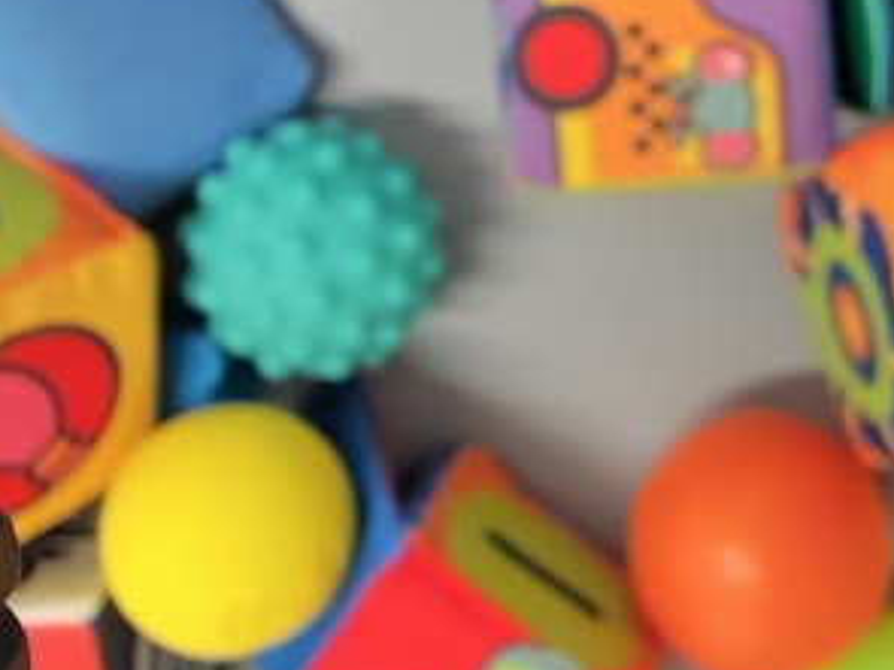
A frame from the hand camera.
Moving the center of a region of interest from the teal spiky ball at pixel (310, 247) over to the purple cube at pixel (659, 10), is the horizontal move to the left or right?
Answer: right
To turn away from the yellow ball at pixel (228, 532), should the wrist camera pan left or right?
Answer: right
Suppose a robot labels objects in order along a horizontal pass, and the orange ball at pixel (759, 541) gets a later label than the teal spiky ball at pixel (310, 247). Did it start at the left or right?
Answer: left
